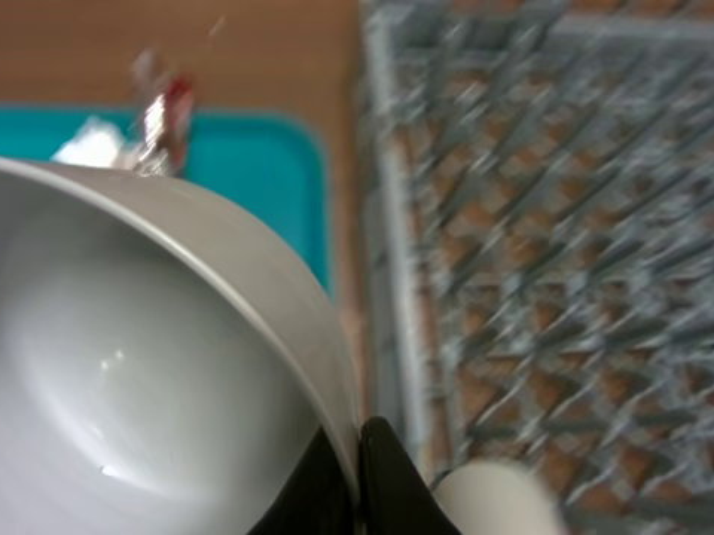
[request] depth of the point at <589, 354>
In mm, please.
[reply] ~342 mm
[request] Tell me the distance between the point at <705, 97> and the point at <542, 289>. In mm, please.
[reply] ~247 mm
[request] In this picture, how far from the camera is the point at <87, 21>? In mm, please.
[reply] ~409 mm
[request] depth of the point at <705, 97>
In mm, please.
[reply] ~421 mm
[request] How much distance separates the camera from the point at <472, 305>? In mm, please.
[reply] ~349 mm
